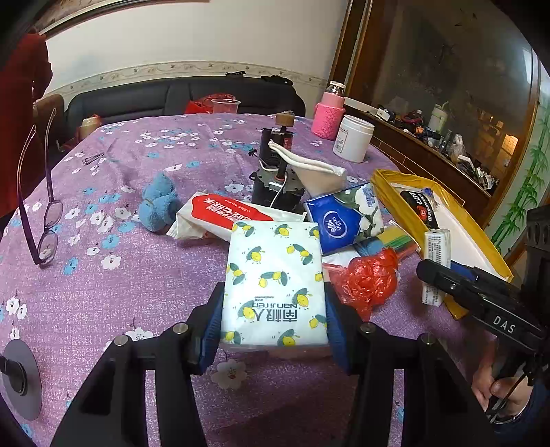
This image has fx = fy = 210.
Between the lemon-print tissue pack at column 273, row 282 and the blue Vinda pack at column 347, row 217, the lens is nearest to the lemon-print tissue pack.
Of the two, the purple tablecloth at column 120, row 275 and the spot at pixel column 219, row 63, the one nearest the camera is the purple tablecloth at column 120, row 275.
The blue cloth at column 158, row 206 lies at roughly 19 centimeters from the camera.
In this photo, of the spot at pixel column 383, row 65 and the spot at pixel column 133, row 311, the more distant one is the spot at pixel column 383, row 65.
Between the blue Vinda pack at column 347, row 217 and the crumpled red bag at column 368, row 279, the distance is 6 centimeters.
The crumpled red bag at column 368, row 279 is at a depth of 16 centimeters.
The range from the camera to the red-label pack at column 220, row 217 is 18 centimeters.
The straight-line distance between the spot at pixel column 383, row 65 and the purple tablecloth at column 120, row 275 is 188 centimeters.
